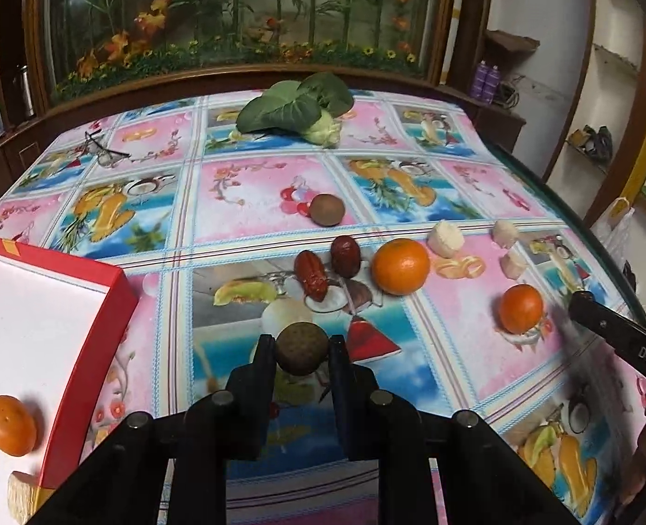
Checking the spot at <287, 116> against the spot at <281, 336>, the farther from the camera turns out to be the spot at <287, 116>.
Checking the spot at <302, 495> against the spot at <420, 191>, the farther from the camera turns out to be the spot at <420, 191>.
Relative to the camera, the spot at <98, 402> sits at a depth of 0.095 metres.
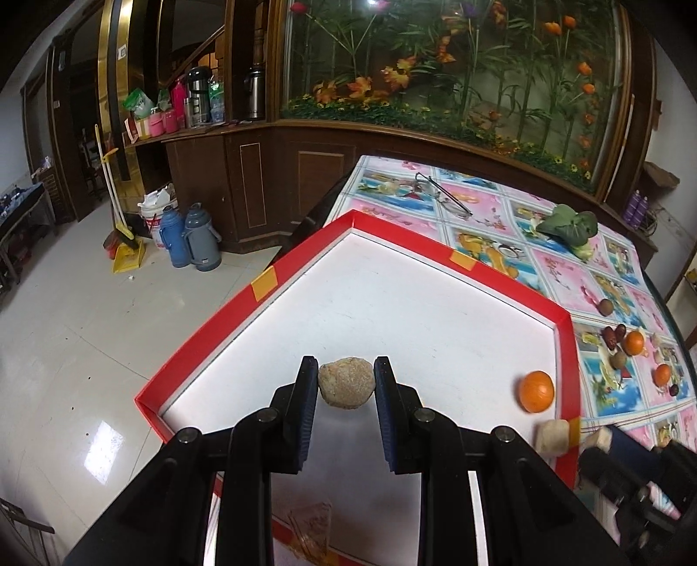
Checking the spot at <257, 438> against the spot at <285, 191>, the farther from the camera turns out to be the spot at <285, 191>.
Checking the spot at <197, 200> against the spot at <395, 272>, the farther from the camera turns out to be the spot at <197, 200>.
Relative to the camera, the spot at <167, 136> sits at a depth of 0.976 metres.
